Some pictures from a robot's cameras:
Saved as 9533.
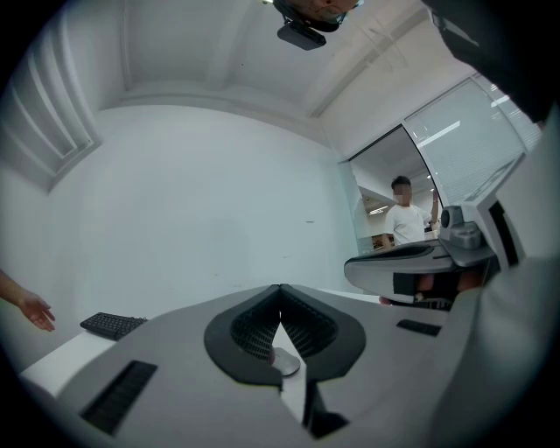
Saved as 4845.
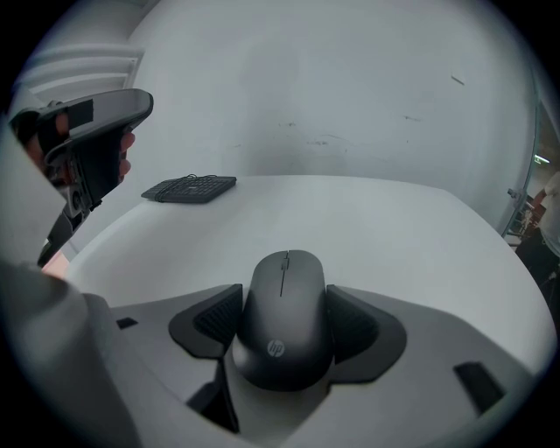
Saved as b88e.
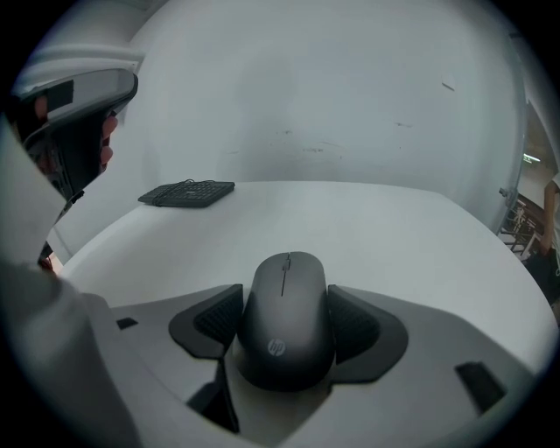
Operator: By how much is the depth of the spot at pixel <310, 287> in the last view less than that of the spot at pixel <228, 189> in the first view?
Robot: 0.79m
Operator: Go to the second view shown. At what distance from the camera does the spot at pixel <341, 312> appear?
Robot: ~0.07m
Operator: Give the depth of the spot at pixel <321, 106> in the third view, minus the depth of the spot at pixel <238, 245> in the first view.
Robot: -0.40m
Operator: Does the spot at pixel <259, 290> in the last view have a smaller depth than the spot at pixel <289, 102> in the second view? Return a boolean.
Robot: true
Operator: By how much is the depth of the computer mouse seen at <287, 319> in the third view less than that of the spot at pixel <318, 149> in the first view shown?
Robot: 1.49m
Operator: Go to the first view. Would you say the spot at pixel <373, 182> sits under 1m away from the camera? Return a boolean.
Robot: false
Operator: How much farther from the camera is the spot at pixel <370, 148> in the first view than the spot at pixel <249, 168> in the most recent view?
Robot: 1.43m
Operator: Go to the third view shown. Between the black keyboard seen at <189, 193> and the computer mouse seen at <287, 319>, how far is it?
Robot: ~0.41m
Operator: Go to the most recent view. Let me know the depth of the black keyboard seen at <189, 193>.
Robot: ~0.34m
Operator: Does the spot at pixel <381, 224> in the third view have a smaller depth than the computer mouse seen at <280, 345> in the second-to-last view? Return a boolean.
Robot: false
